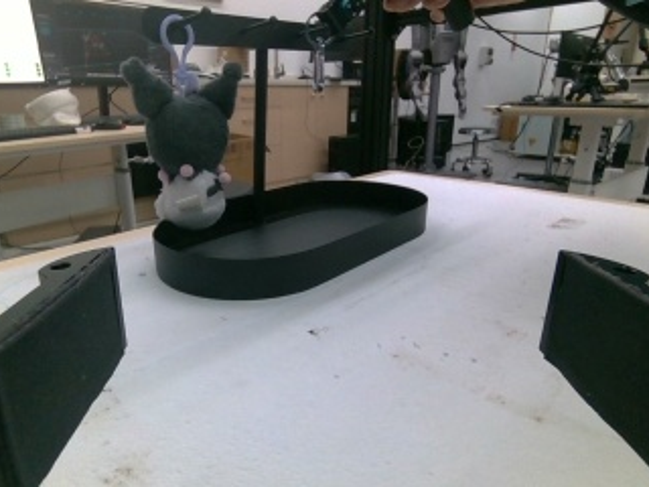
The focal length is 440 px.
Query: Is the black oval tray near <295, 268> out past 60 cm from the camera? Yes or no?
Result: No.
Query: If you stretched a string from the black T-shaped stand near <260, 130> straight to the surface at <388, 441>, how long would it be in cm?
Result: 32 cm.
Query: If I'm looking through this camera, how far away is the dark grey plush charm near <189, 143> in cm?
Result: 32 cm.
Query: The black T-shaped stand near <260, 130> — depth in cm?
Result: 42 cm.
